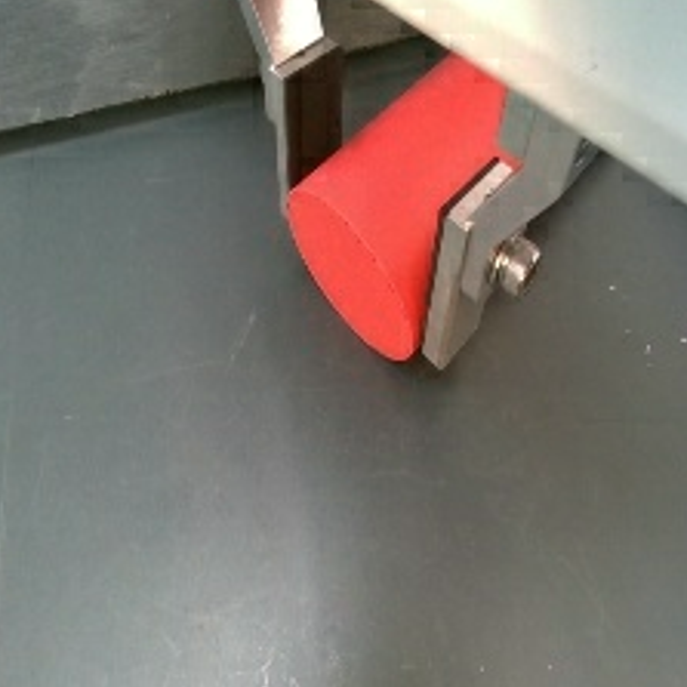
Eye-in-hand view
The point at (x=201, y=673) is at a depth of 11.5 centimeters.
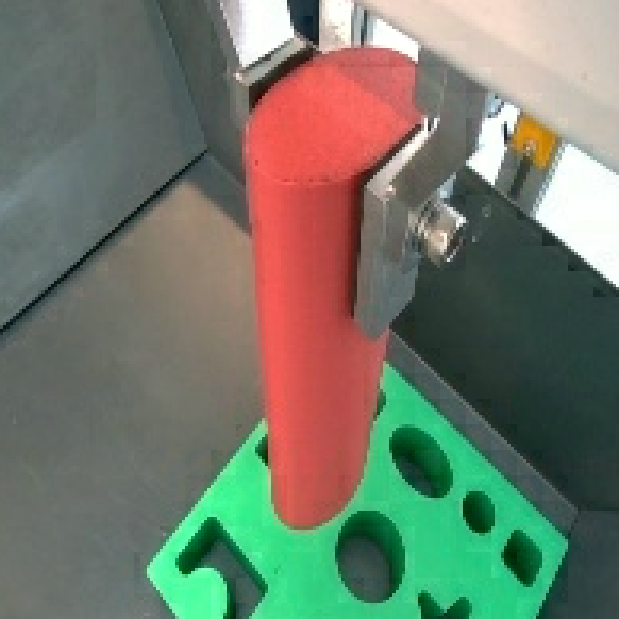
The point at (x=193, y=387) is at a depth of 47.4 centimeters.
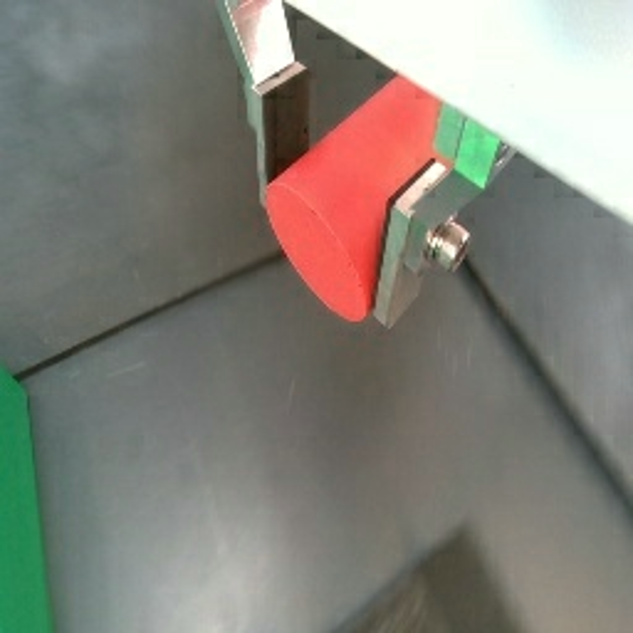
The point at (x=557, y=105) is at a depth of 6.3 centimeters.
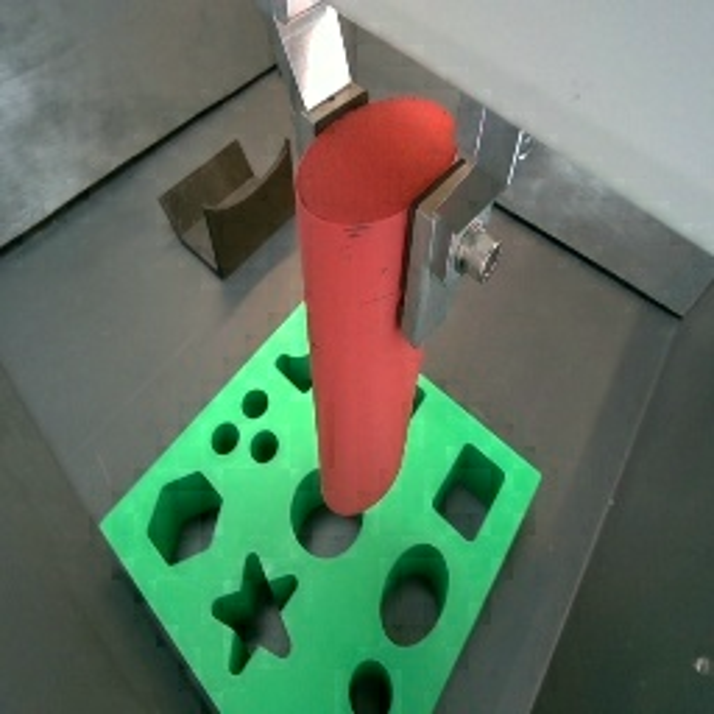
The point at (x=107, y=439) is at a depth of 39.7 centimeters.
